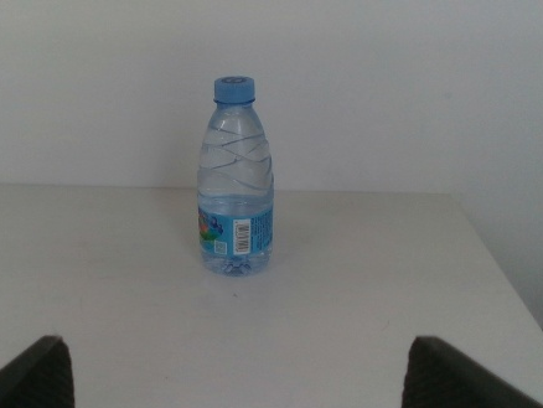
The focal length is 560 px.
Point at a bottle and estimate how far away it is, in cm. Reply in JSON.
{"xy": [233, 172], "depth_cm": 45.2}
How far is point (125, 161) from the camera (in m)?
0.66
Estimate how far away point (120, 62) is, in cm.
60.7
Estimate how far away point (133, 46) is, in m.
0.60
